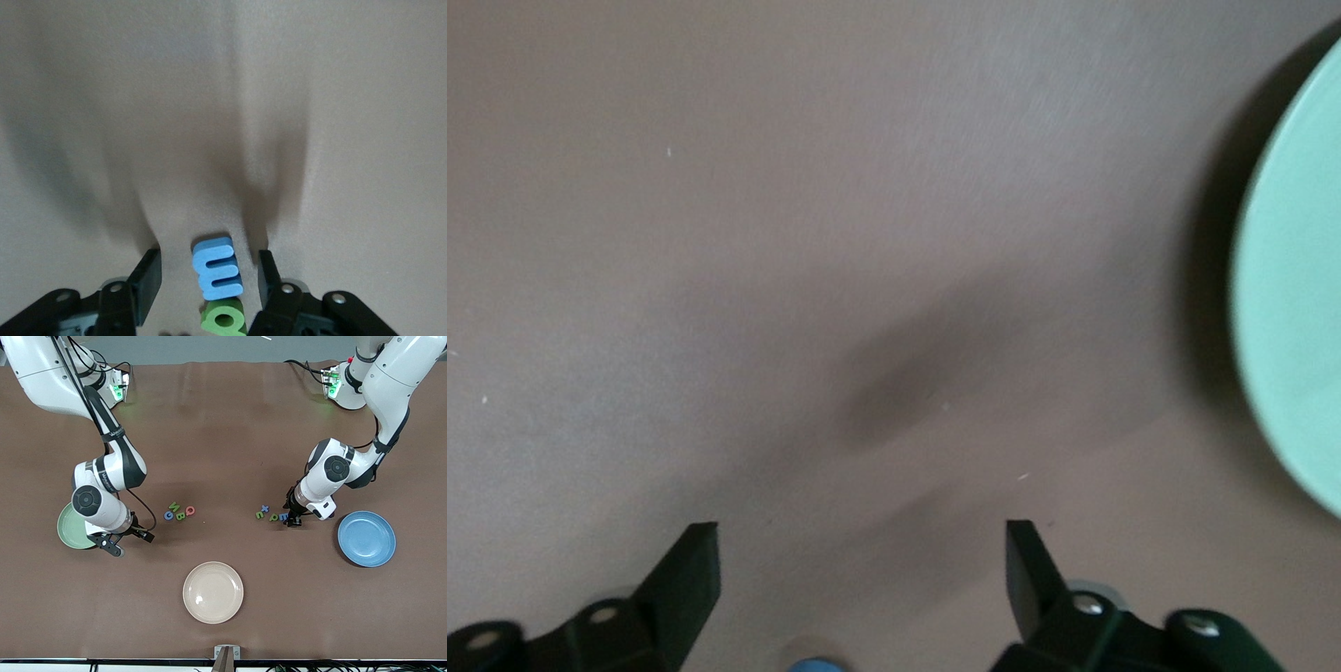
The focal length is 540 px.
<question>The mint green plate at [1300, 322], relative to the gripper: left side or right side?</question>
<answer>Right</answer>
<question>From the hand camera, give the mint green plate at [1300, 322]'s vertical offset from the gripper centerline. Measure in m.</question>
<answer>Up by 0.062 metres</answer>
